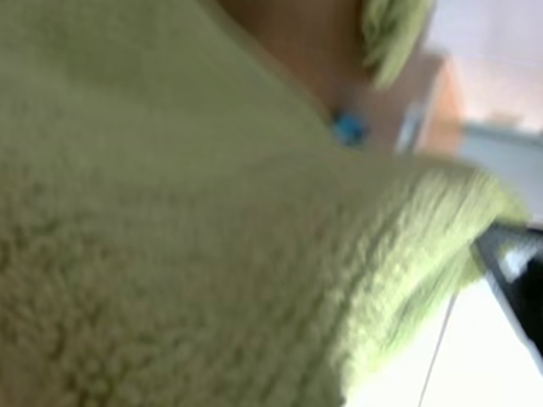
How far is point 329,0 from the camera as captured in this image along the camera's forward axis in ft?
1.544

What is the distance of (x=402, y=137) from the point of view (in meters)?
1.044

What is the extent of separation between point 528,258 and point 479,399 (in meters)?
3.328

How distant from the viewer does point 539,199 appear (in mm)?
2974

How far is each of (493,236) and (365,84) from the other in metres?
0.454

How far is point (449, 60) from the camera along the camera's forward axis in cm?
129.5

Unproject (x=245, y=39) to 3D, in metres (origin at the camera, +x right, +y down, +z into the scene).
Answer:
(-0.019, -0.123, 0.351)

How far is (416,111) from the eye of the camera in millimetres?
1174

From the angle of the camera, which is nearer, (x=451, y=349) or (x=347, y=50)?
(x=347, y=50)

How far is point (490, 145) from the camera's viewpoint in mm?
3088

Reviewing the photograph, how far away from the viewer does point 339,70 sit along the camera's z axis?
55.4 cm

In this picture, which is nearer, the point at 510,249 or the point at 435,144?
the point at 510,249

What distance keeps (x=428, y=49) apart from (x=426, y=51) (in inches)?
1.11

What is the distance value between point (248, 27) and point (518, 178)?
3.136 m

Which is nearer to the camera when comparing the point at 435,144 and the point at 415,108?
the point at 415,108

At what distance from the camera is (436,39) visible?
113.6cm

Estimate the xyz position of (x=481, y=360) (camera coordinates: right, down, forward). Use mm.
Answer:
(1455, 1094, 3149)

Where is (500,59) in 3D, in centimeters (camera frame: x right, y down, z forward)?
(58.2, -36.6, 117.5)

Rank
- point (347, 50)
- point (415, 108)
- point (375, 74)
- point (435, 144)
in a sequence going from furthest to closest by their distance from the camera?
1. point (435, 144)
2. point (415, 108)
3. point (375, 74)
4. point (347, 50)

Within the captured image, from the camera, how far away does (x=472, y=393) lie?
10.162ft

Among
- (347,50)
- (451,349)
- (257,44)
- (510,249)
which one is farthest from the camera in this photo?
(451,349)

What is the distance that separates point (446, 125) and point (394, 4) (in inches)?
47.27

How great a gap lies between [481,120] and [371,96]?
5.748 ft
